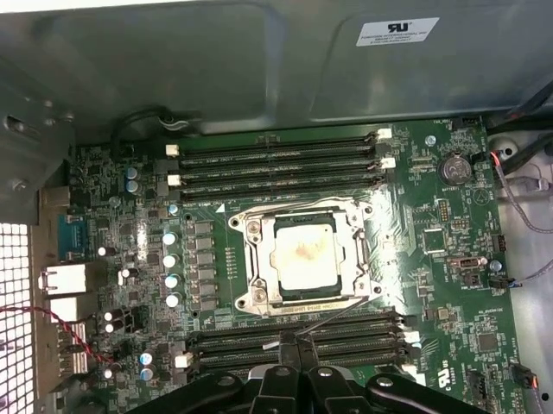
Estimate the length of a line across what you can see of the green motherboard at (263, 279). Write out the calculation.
Physical size: about 28.5 cm
Opposite edges: (99, 290), (504, 264)
Size in pixels = sqrt((504 - 99)^2 + (290 - 264)^2) = 406 px
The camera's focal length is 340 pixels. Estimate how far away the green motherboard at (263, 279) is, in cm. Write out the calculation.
Distance = focal length * physical size / size in pixels = 340 * 28.5 / 406 = 23.9 cm
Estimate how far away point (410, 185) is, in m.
0.246
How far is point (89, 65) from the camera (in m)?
0.145
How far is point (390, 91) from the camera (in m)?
0.204
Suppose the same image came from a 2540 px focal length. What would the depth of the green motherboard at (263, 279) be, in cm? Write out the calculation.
Distance = focal length * physical size / size in pixels = 2540 * 28.5 / 406 = 178.3 cm
